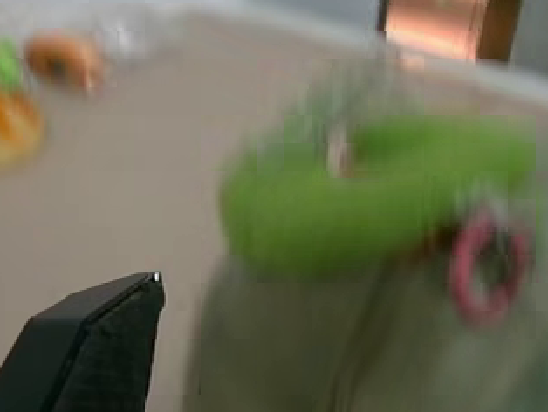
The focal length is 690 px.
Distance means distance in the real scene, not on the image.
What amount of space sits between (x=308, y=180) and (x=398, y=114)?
0.122ft

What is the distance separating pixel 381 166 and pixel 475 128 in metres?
0.027

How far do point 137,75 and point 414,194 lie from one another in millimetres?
595

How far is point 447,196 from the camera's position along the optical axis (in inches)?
5.66

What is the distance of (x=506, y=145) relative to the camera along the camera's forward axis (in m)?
0.156

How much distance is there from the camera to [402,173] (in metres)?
0.148

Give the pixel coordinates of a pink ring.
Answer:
(487,269)

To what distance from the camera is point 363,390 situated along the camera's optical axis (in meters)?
0.164

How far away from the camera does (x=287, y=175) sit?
0.158 m

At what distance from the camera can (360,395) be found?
16.5 cm

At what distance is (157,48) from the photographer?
736 millimetres

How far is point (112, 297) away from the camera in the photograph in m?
0.091

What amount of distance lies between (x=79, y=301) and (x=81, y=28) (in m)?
0.632

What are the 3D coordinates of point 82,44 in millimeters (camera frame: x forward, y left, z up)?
(649, 172, 146)

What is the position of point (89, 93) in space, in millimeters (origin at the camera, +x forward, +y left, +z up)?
(652, 167, 102)
